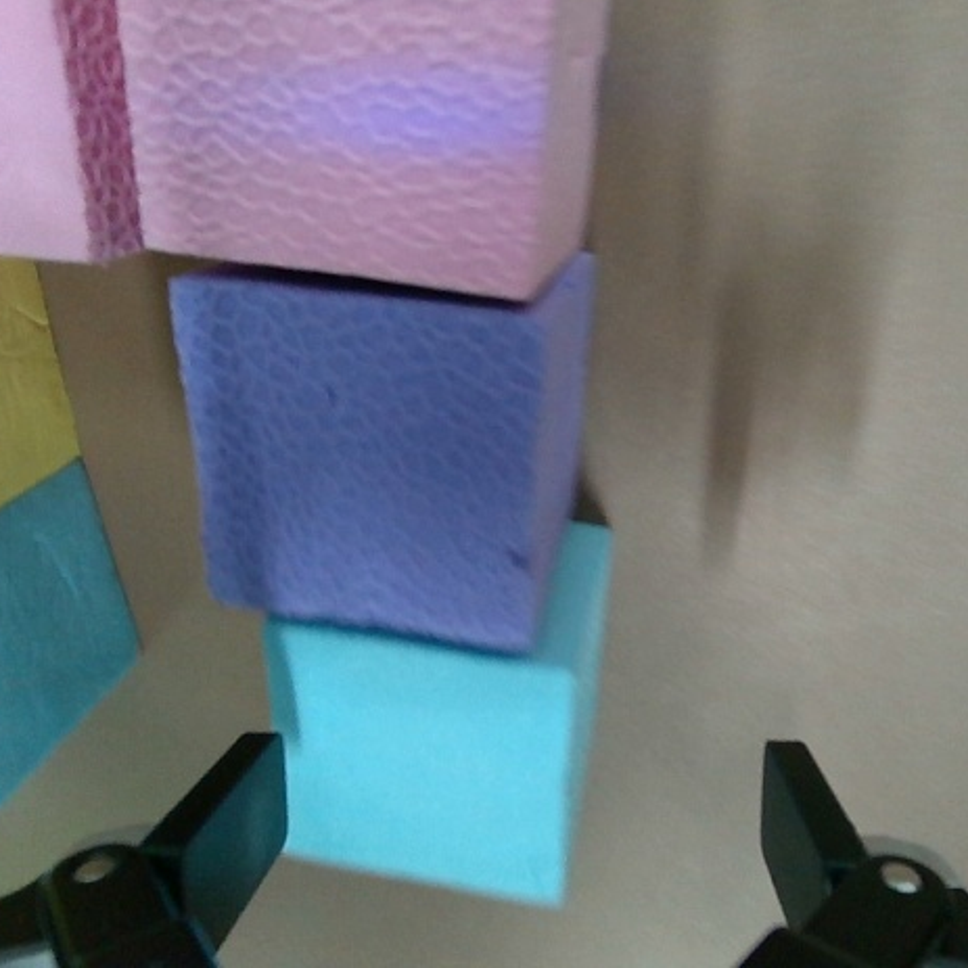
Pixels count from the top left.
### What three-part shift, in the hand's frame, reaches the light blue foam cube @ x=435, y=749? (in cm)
1.7 cm to the left, 1.0 cm up, 0.7 cm back

